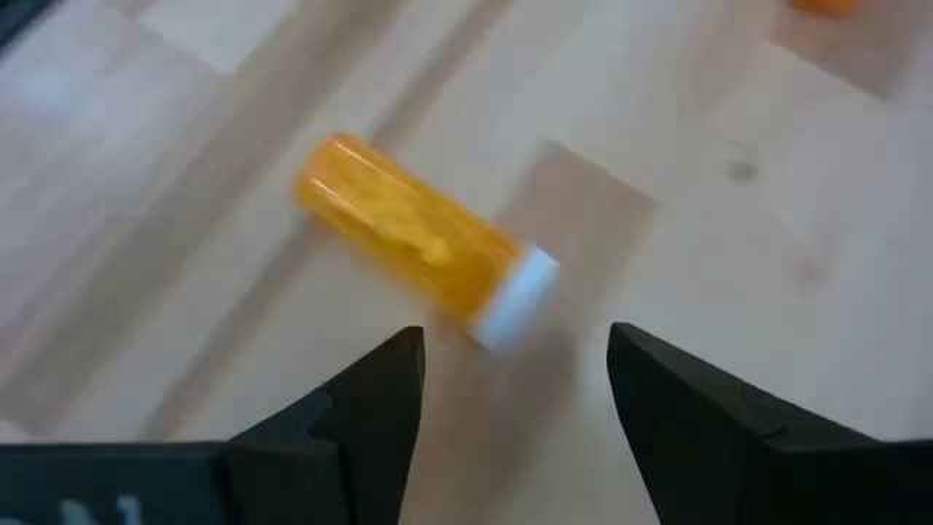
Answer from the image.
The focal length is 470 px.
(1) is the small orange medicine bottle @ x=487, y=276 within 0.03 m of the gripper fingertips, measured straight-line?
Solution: yes
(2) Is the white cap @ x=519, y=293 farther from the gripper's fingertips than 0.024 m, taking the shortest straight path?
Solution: no
